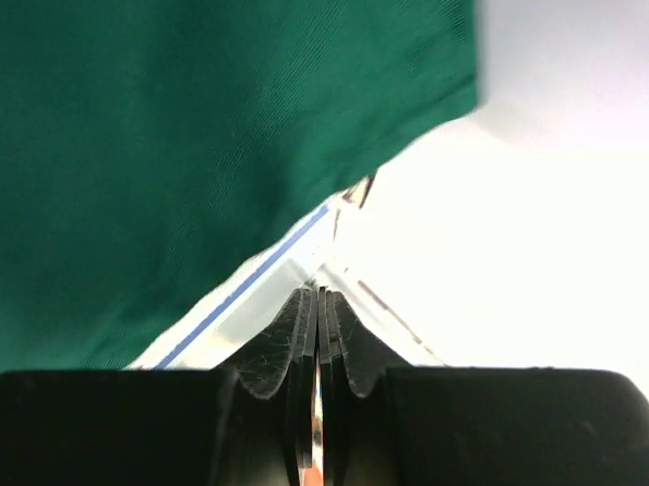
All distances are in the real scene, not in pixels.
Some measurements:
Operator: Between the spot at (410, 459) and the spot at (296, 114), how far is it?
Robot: About 8.0 cm.
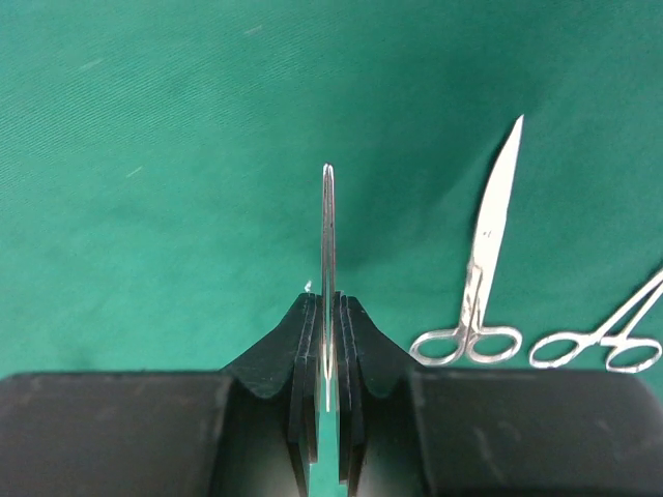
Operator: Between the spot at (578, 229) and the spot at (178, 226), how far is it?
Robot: About 14.7 cm.
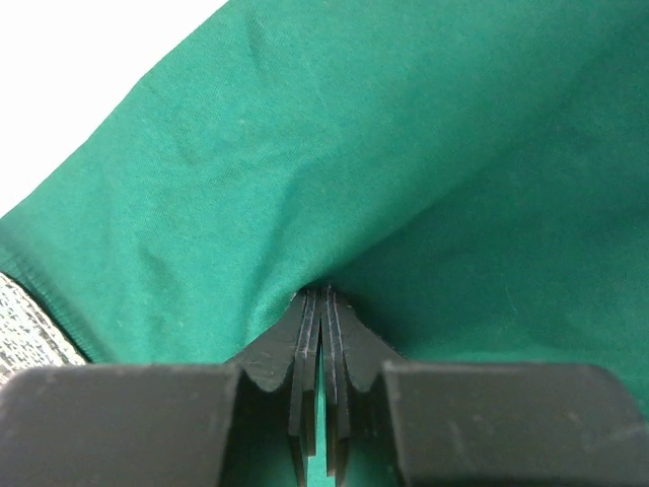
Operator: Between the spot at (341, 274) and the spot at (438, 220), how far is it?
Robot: About 3.8 cm.
